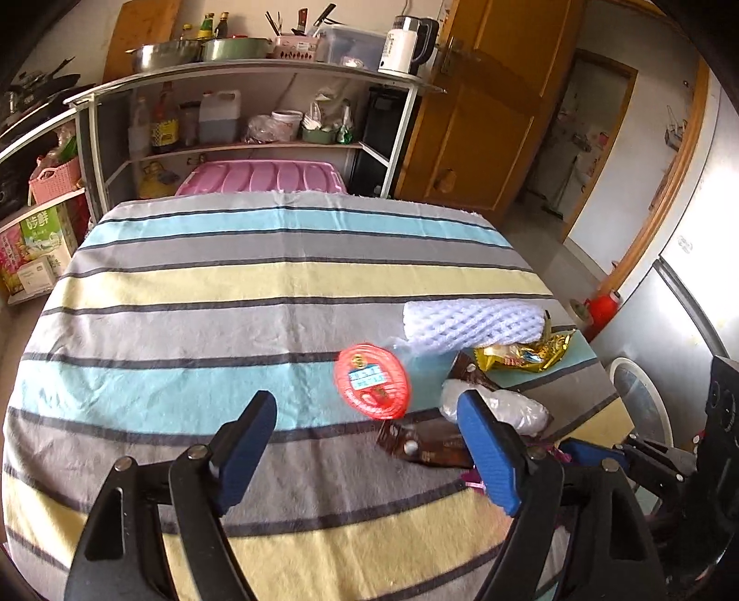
### Would the pink tub lid at (250, 174) need a longer hook than the red round lid at (370, 378) to pull it in to the camera?
yes

### Does moving the pink tub lid at (250, 174) a short way to the right in the image take it farther from the red round lid at (370, 378)?
no

### A graduated filter darkens the photo progressively toward its top edge. Which of the pink tub lid at (250, 174) or the red round lid at (370, 378) gets darkened more?
the pink tub lid

### To tow the pink tub lid at (250, 174) farther from the red round lid at (370, 378), which way should the robot drag it, right or left?
left

